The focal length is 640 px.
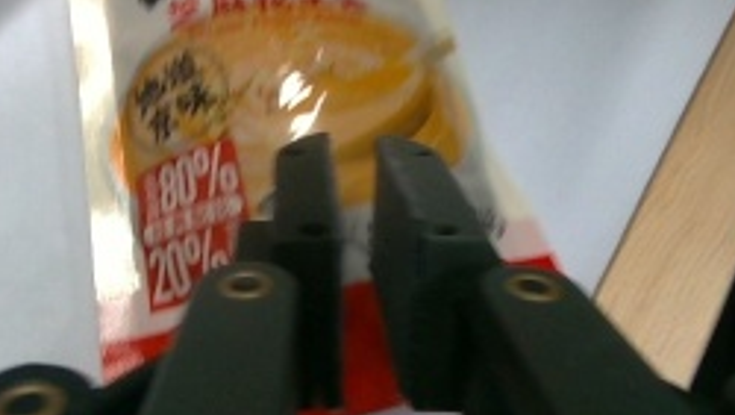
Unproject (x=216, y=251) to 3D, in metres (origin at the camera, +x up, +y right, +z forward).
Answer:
(-0.008, -0.028, 0.116)

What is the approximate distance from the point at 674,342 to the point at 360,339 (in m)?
0.07

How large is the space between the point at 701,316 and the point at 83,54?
150 millimetres

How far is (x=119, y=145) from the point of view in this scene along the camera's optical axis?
5.10 inches

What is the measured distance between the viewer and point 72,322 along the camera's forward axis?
12.4cm

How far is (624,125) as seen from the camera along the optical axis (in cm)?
16.5

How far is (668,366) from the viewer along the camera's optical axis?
139 mm

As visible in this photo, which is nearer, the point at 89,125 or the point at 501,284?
the point at 501,284

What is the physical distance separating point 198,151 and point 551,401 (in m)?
0.09

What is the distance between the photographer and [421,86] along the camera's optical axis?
141mm

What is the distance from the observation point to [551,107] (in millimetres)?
163

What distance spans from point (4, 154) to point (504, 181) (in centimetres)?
11.3

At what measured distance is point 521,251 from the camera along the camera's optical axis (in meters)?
0.13

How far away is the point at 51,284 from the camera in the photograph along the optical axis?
4.98 inches

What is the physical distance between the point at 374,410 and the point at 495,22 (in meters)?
0.11

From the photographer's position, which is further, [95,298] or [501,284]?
[95,298]

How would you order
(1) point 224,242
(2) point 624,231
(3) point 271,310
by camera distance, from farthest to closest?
1. (2) point 624,231
2. (1) point 224,242
3. (3) point 271,310

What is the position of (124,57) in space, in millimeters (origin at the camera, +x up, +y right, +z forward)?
(33, -54, 137)

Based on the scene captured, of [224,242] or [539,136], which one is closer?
[224,242]

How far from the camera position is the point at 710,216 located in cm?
15.7

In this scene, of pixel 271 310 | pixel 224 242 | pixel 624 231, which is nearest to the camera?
pixel 271 310

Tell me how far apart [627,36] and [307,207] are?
129 millimetres

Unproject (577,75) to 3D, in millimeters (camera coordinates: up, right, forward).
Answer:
(34, 53, 169)
